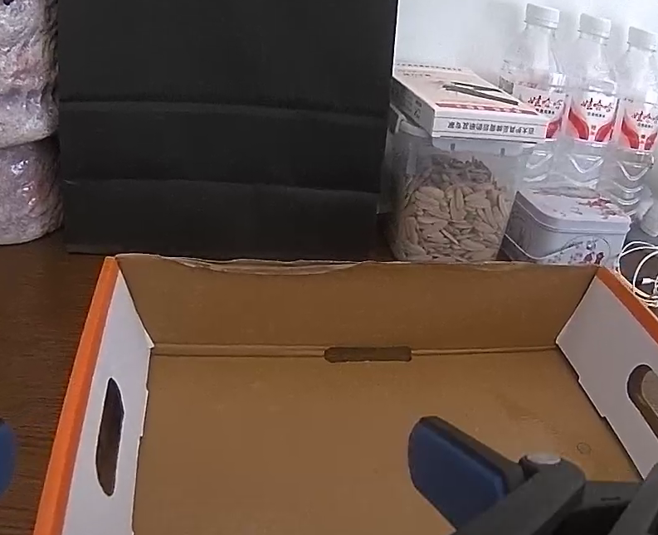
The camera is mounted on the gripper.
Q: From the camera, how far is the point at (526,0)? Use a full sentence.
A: From the viewpoint of this photo, the point at (526,0) is 538 millimetres away.
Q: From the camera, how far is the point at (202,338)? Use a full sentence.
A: From the viewpoint of this photo, the point at (202,338) is 379 millimetres away.
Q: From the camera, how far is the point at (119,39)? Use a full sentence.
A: From the viewpoint of this photo, the point at (119,39) is 417 millimetres away.
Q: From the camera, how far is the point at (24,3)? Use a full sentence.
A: From the viewpoint of this photo, the point at (24,3) is 390 millimetres away.
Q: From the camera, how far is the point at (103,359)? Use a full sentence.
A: From the viewpoint of this photo, the point at (103,359) is 276 millimetres away.
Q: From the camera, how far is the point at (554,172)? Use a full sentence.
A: From the viewpoint of this photo, the point at (554,172) is 575 millimetres away.
